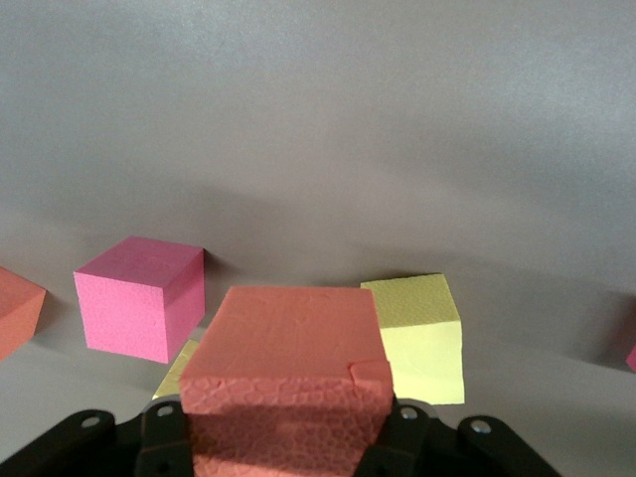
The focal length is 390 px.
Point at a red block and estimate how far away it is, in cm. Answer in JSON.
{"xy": [285, 382], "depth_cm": 10.4}
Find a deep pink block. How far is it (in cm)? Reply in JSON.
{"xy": [140, 292], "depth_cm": 23.7}
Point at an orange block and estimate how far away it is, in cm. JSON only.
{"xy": [21, 295], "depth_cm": 30.7}
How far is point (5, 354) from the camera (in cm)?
31.6
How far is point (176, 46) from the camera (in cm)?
23.3
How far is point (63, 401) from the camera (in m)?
0.376
